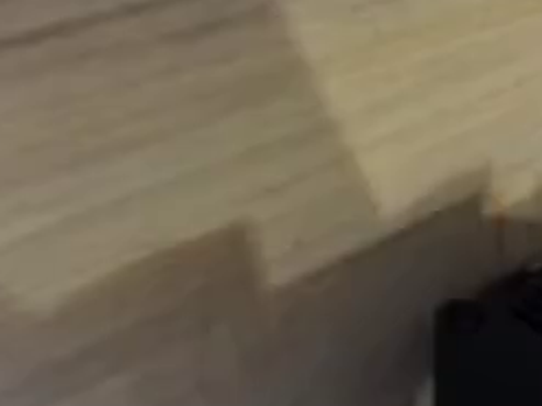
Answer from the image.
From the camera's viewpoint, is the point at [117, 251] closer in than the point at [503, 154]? Yes.
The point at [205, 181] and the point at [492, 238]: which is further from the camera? The point at [492, 238].
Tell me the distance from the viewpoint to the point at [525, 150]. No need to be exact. 16 cm.
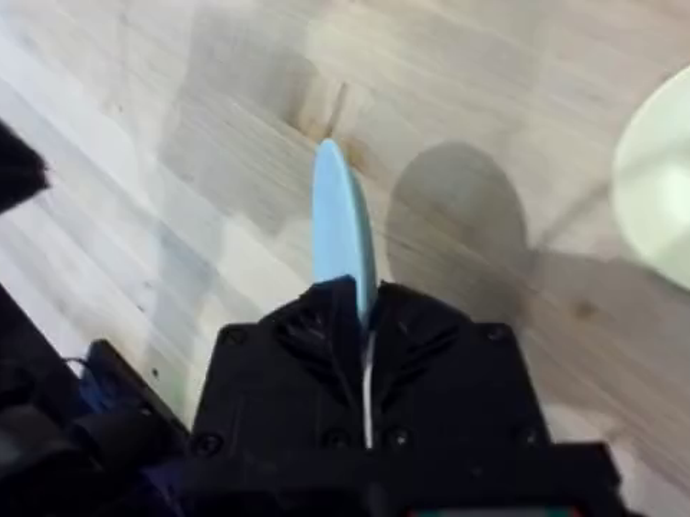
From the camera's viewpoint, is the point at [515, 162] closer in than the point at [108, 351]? Yes.
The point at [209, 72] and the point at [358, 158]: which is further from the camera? The point at [209, 72].
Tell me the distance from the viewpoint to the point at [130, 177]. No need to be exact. 48 cm.
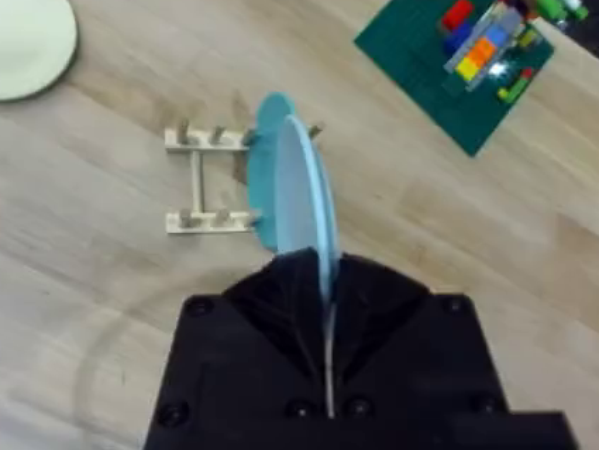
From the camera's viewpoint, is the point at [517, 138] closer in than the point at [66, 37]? No.
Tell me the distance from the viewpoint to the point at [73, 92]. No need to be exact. 42 cm.
